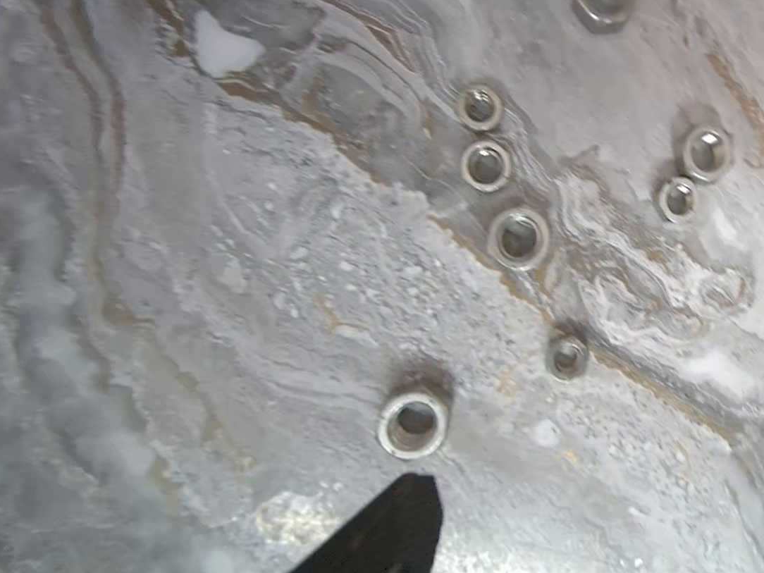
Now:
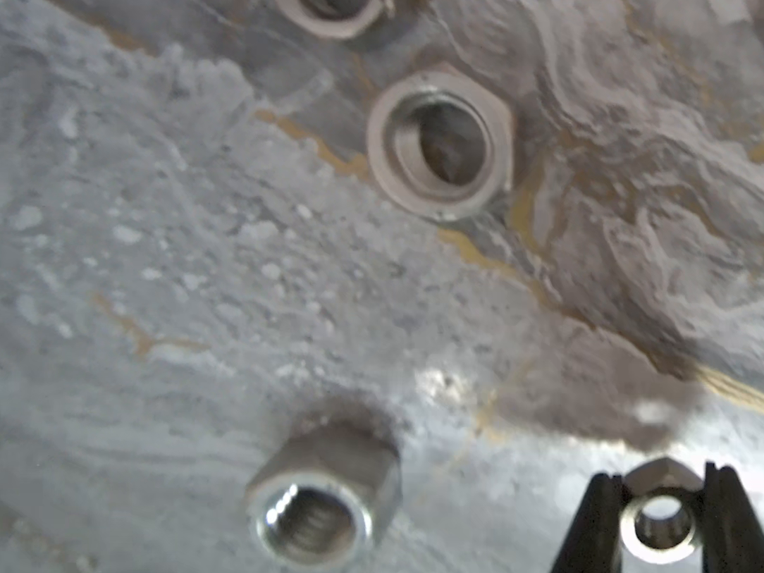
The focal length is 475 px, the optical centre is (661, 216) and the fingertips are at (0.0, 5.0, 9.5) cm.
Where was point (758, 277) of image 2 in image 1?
[649, 315]
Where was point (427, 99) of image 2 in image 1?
[516, 218]
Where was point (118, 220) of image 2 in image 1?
[343, 258]
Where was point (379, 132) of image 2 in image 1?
[495, 230]
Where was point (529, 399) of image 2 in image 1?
[530, 372]
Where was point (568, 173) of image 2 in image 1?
[565, 256]
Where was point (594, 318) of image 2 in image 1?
[569, 330]
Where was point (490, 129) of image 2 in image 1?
[541, 233]
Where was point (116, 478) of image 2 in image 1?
[288, 405]
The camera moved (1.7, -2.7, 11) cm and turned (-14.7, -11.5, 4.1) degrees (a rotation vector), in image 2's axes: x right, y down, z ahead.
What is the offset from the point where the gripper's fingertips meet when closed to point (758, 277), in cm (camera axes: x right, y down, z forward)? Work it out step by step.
Same point in image 1: (649, 315)
Lens distortion: small, but non-square pixels can throw off triangulation
Estimated depth ~ 10.1 cm
Right of the camera = (x - centre x) * depth / focal length = (758 - 661) * 10.1 / 475 = 2.1 cm
Down from the camera = (y - centre y) * depth / focal length = (277 - 216) * 10.1 / 475 = 1.3 cm
Offset = (right, down, depth) - fingertips = (2.1, 1.3, 10.1) - (0.0, 5.0, 9.5) = (2.1, -3.7, 0.6) cm
Between the fingers? no
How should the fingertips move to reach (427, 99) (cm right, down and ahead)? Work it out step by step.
Same point in image 1: (516, 218)
Lens distortion: small
Corrected for the turn = (516, 218) rotated by (14.7, 11.5, -4.1) degrees = (609, 103)
Parallax in x = 609 - 427 = 182 px
Pixels from centre = 609 - 661 = -52 px
Depth = (focal length * move right - pixels from centre * move ahead) / parallax = (475 * 1.7 - (-52) * 11) / 182 = (807.5 - (-572)) / 182 = 1379.5 / 182 = 7.6 cm
Right of the camera = (x - centre x) * depth / focal length = (427 - 661) * 7.6 / 475 = -3.7 cm
Down from the camera = (y - centre y) * depth / focal length = (99 - 216) * 7.6 / 475 = -1.9 cm
Offset = (right, down, depth) - fingertips = (-3.7, -1.9, 7.6) - (0.0, 5.0, 9.5) = (-3.7, -6.9, -1.9) cm
Between the fingers? no
